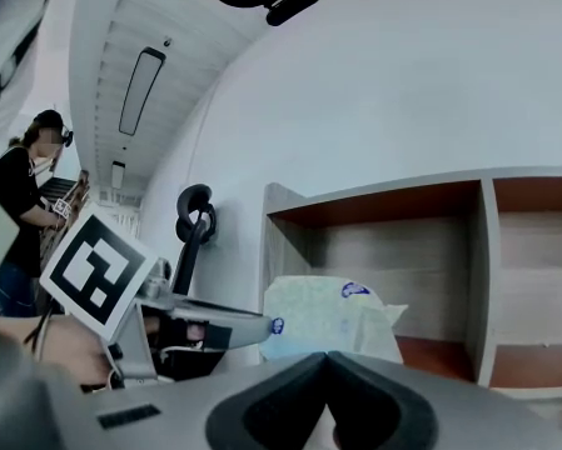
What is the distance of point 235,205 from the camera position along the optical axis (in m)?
0.672

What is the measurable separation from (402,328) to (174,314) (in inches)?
12.31

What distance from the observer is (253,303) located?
1.668ft

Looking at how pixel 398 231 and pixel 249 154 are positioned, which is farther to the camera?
pixel 249 154

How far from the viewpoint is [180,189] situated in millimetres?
1266

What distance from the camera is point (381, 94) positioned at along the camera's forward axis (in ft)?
1.180

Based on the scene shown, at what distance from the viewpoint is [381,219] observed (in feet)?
0.963

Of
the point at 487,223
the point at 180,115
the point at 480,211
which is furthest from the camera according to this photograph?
the point at 180,115

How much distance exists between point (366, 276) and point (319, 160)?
287 mm

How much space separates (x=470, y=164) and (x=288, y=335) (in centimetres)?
36.4

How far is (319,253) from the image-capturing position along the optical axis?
0.385 meters

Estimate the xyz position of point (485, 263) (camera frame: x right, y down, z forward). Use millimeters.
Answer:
(190, 28, 112)

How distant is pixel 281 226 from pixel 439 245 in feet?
0.887

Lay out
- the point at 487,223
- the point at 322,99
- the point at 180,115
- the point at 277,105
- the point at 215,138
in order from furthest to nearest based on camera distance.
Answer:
1. the point at 180,115
2. the point at 215,138
3. the point at 277,105
4. the point at 322,99
5. the point at 487,223

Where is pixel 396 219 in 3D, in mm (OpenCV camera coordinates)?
(190, -15, 281)

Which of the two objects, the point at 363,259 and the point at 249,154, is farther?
the point at 249,154

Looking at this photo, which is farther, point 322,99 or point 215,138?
point 215,138

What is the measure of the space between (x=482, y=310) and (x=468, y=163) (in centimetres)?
24.2

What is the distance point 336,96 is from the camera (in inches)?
17.90

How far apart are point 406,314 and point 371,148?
1.064 feet

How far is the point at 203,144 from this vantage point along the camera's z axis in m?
1.130

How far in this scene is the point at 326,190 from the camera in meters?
0.407

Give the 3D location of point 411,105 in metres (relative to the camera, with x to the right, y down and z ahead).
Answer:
(0.244, -0.256, 0.304)
